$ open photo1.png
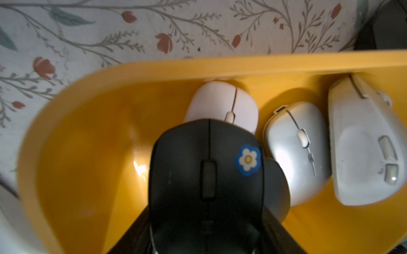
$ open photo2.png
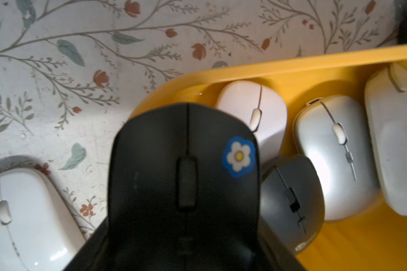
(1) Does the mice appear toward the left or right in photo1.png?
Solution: Right
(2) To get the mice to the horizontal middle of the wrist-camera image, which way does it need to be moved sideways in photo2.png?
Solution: Right
